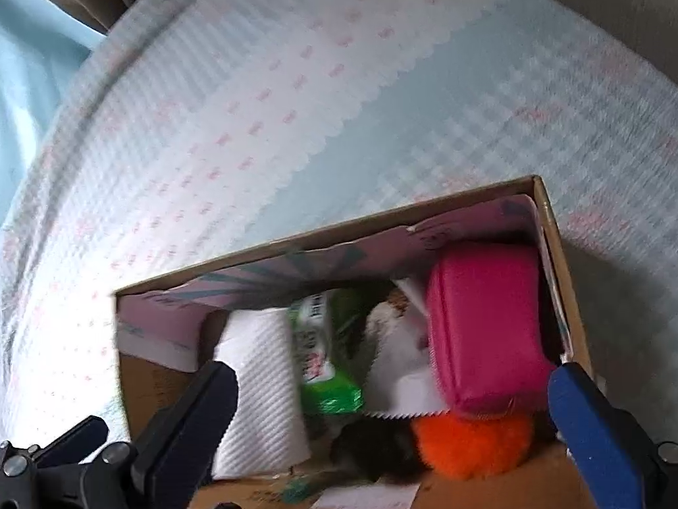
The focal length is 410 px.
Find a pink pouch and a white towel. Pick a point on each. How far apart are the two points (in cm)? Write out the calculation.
Pink pouch: at (492, 366), depth ≈ 17.9 cm
White towel: at (265, 438), depth ≈ 19.1 cm
Difference across the image ≈ 12.1 cm
Depth difference = 19.1 − 17.9 = 1.2 cm
Total distance = √(difference across the image² + depth difference²) = √(12.1² + 1.2²) = 12.2 cm
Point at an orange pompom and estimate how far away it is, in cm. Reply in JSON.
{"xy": [463, 450], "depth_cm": 18.9}
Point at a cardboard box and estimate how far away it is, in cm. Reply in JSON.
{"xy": [544, 494], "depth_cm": 16.1}
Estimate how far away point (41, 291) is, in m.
0.471
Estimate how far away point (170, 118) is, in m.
0.405
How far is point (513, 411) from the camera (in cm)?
18.5
